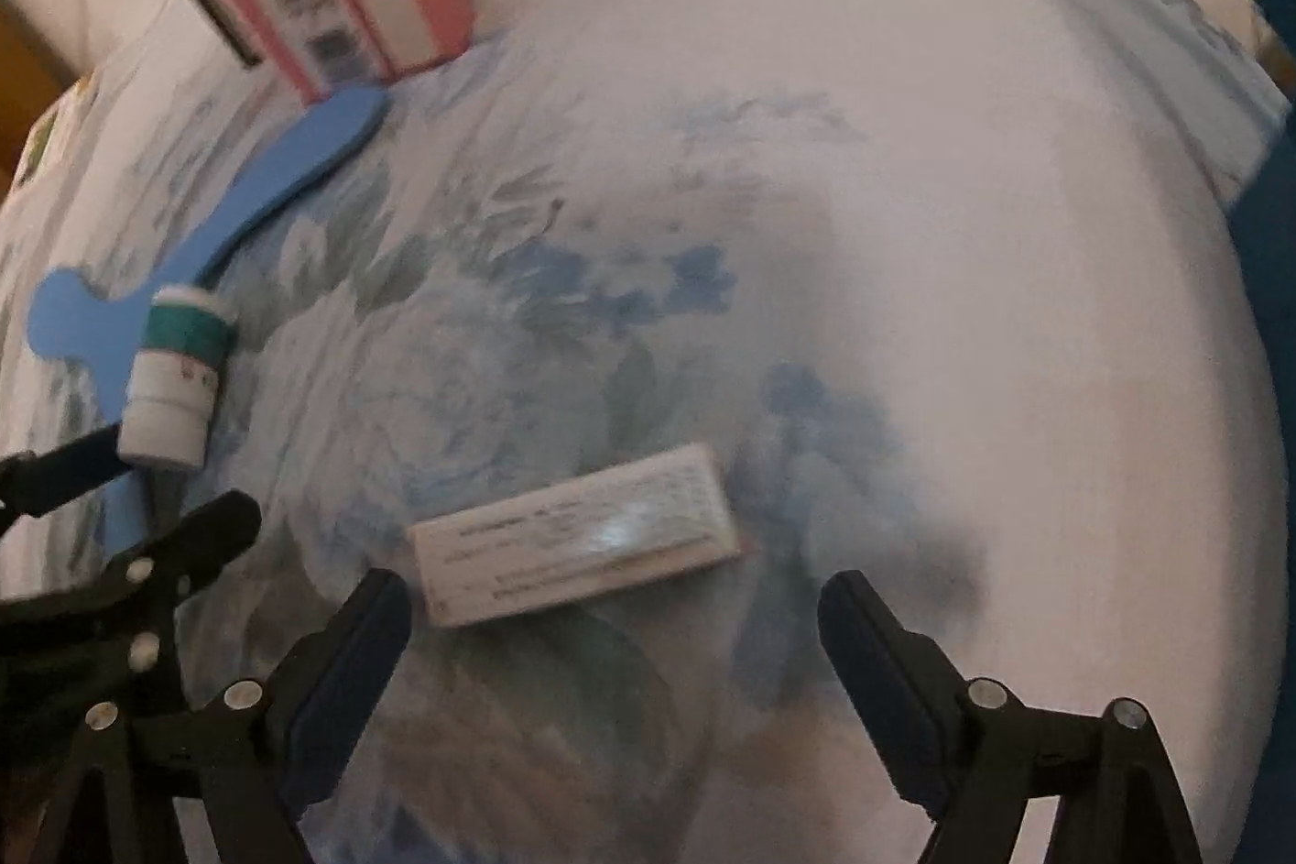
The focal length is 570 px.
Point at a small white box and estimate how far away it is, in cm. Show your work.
Location: (582, 543)
Edge pixels: (556, 483), (590, 598)
Span in the image = sqrt((590 - 556)^2 + (598 - 483)^2) = 120 px
True span ≈ 2.6 cm
Distance from the camera = focal length * true span / span in the image = 570 * 2.6 / 120 = 12.3 cm
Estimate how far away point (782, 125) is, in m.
0.164
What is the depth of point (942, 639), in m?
0.114
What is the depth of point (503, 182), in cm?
17.1
